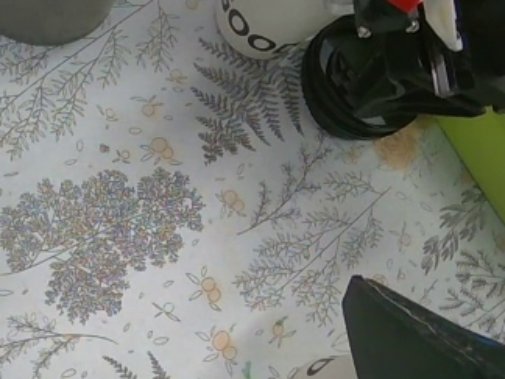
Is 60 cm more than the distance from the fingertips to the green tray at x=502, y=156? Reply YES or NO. YES
